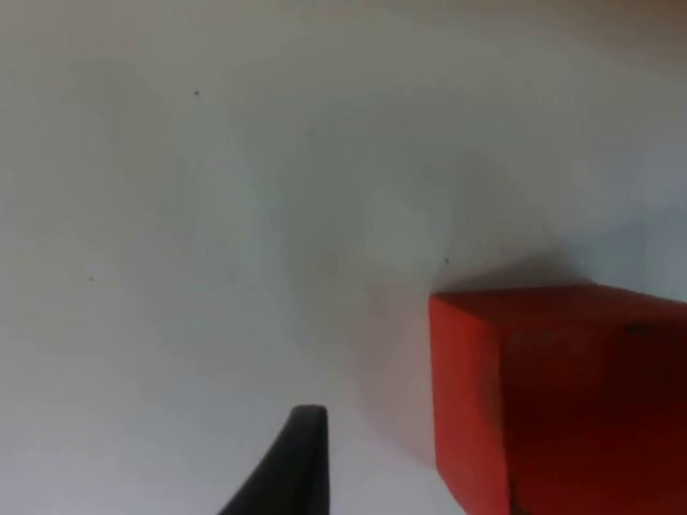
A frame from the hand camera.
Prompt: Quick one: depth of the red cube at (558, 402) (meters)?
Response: About 0.130 m.

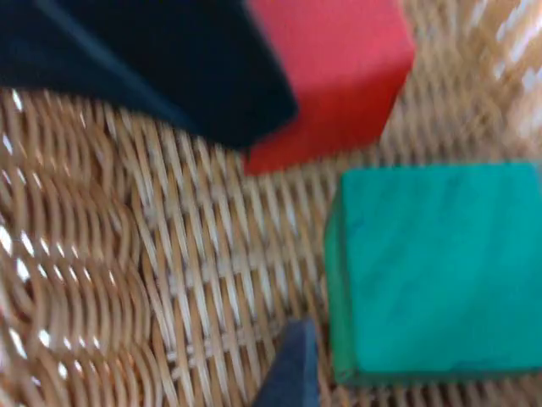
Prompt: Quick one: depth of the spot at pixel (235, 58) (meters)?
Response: About 0.097 m.

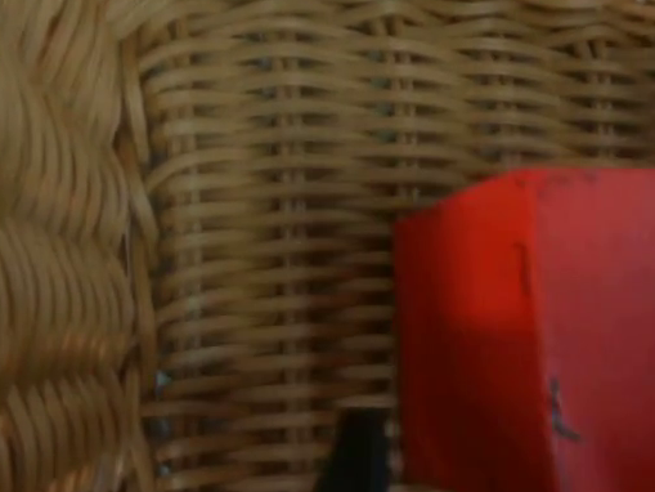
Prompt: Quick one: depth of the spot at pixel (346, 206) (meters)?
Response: About 0.155 m.

